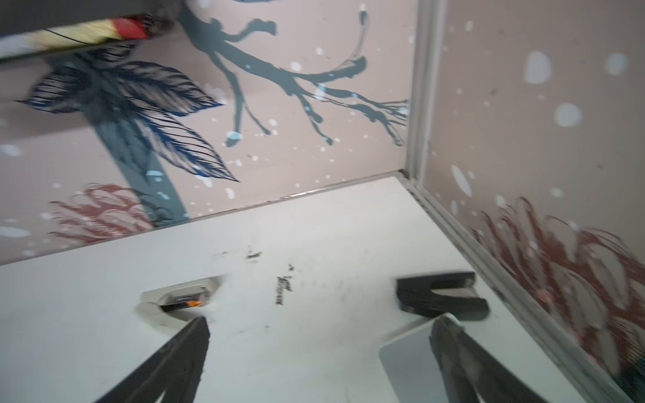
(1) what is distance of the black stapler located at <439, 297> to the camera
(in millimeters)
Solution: The distance between the lens and the black stapler located at <439, 297> is 281 mm.
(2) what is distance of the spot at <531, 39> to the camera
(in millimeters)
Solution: The distance between the lens and the spot at <531, 39> is 262 mm.
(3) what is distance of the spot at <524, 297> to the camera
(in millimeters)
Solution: The distance between the lens and the spot at <524, 297> is 340 mm.
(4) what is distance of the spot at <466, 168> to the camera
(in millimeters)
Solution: The distance between the lens and the spot at <466, 168> is 416 mm.
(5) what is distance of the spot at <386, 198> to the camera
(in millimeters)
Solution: The distance between the lens and the spot at <386, 198> is 491 mm.
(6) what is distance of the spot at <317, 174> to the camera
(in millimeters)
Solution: The distance between the lens and the spot at <317, 174> is 569 mm.
